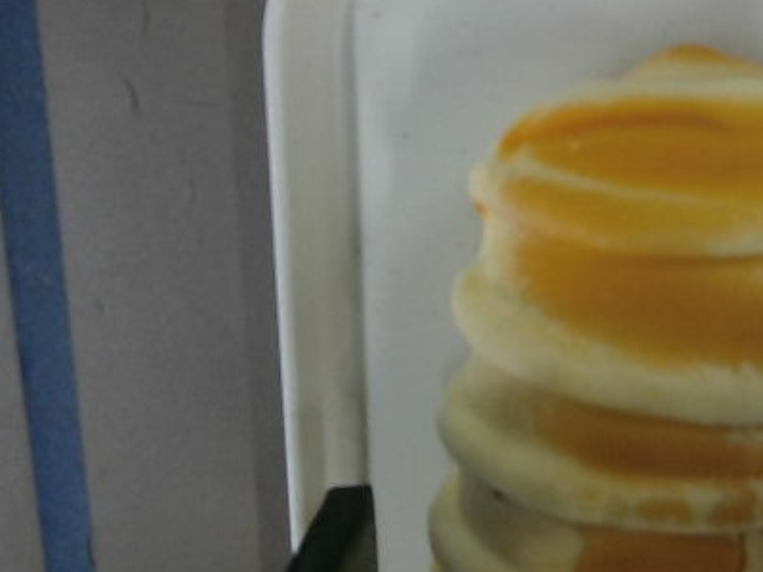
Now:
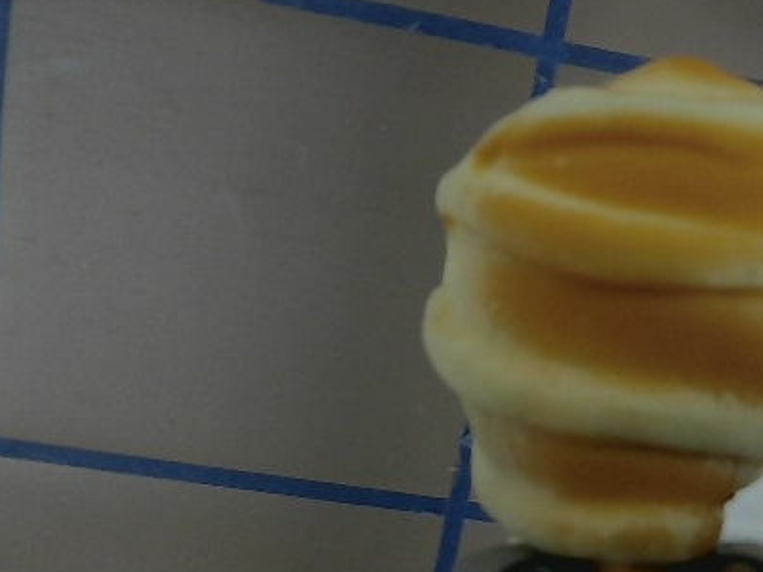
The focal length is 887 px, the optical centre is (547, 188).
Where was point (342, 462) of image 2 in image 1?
out of view
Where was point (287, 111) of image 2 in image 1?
out of view
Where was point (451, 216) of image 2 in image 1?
moved
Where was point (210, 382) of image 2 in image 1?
out of view
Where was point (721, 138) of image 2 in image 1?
moved
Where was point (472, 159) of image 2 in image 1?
moved
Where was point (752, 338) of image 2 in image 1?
moved
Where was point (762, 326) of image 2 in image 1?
moved
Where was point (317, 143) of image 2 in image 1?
out of view
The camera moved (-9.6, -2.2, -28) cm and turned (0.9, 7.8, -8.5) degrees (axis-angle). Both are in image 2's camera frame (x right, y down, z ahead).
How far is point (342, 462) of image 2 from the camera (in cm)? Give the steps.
Same point in image 1: out of view, so can't triangulate
Depth ≈ 44.4 cm
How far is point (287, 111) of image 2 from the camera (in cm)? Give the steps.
Same point in image 1: out of view, so can't triangulate
Depth ≈ 40.1 cm
